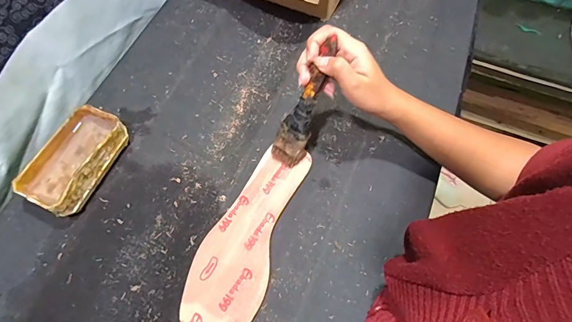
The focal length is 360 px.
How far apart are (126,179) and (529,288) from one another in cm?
42.0

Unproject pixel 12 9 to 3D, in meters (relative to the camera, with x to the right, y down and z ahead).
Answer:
(-0.430, -0.238, 0.557)

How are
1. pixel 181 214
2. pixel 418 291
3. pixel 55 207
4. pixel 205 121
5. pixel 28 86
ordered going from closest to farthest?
1. pixel 418 291
2. pixel 55 207
3. pixel 181 214
4. pixel 205 121
5. pixel 28 86

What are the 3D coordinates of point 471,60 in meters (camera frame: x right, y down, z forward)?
(0.450, -0.243, 0.863)

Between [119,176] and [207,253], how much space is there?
0.503 ft

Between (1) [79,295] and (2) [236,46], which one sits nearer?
(1) [79,295]

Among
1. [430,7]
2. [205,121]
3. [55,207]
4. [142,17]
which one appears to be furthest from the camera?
[142,17]

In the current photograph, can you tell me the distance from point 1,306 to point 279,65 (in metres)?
0.446

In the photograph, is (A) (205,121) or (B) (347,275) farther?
(A) (205,121)

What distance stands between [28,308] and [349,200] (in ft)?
1.215

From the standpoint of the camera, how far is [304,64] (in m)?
0.368

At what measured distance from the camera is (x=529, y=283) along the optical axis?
200 mm

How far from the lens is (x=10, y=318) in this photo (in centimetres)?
37.8

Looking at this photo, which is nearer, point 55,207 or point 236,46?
point 55,207

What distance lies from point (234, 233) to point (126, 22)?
0.600 m

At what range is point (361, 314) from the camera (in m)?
0.377

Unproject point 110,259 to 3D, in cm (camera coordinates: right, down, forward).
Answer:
(-20.8, 11.6, 42.7)

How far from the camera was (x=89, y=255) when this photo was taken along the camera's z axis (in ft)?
1.369

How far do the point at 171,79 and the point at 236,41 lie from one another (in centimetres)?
12.3

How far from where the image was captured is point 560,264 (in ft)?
0.633

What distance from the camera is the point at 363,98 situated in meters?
0.358

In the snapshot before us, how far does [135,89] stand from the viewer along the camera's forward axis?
19.55 inches

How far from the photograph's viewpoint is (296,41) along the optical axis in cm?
56.5
